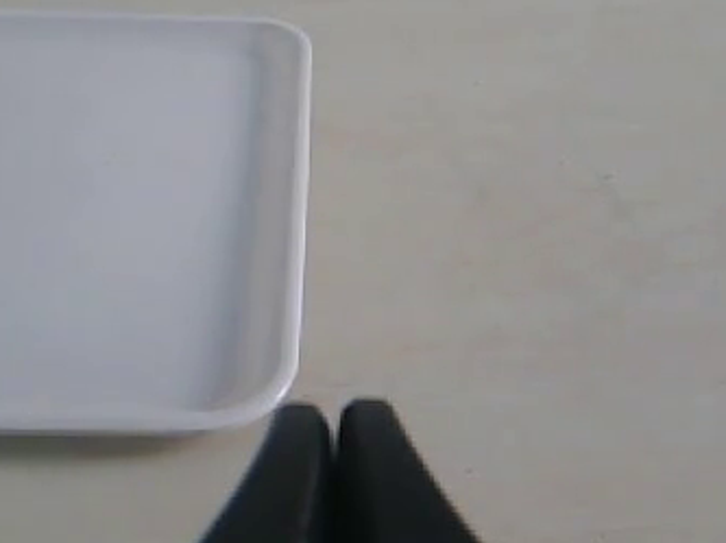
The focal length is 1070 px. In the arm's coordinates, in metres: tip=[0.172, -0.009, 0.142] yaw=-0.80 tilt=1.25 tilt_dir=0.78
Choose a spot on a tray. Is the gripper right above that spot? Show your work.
Tray: pixel (38, 236)
Spot straight below the gripper: below the image
Error right in the image ≈ -0.112 m
Error up in the image ≈ 0.235 m
Image right, in the arm's axes = (cos(yaw), sin(yaw)) = (cos(-0.80), sin(-0.80)) = (0.697, -0.717)
Image up, in the arm's axes = (-sin(yaw), cos(yaw)) = (0.717, 0.697)
Move = error right × image right + error up × image up = -0.112 × (0.697, -0.717) + 0.235 × (0.717, 0.697) = (0.090, 0.244) m
Target = tip + move = (0.172, -0.009) + (0.090, 0.244) = (0.262, 0.235) m
Distance to move = √(0.090² + 0.244²) = 0.260 m
Lined up (within 0.02 m)? 0.260 ≥ 0.02, so no
